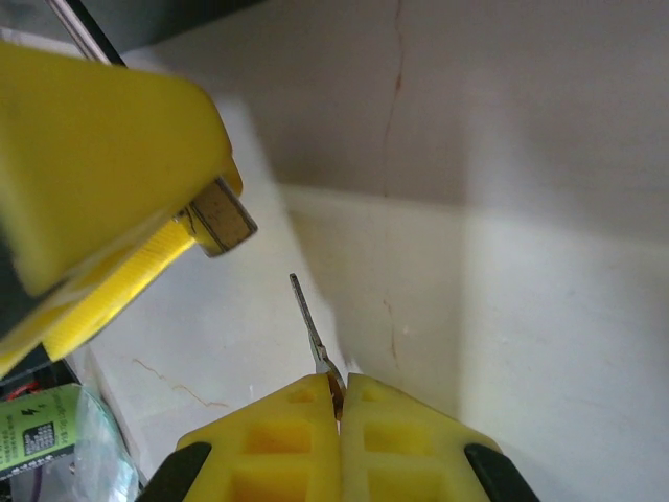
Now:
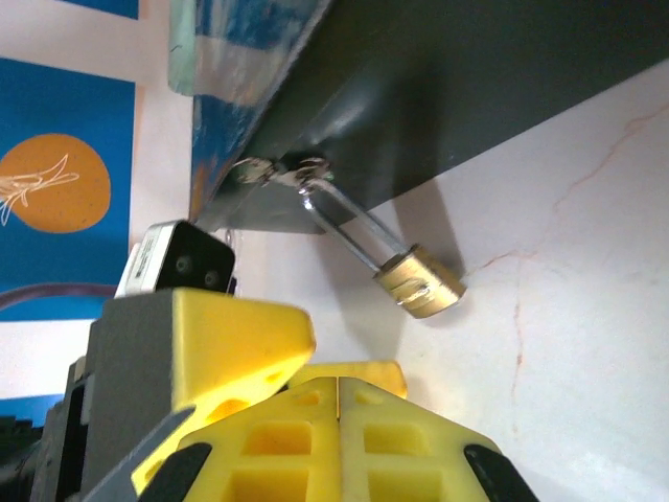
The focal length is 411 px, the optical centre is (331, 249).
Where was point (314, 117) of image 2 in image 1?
out of view
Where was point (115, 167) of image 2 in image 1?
out of view
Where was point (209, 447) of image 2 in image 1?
on the gripper
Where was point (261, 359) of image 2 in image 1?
moved
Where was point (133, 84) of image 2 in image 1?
out of view
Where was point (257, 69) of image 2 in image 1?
out of view
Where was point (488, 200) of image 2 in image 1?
out of view
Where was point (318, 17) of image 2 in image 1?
out of view
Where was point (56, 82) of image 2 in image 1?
out of view
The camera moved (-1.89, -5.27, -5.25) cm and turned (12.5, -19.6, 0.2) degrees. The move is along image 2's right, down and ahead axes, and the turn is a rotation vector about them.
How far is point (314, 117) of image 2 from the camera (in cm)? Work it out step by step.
In image 1: out of view, so can't triangulate
Depth by eye ≈ 11.6 cm
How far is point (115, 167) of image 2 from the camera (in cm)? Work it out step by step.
In image 1: out of view, so can't triangulate
Depth by eye ≈ 70.9 cm
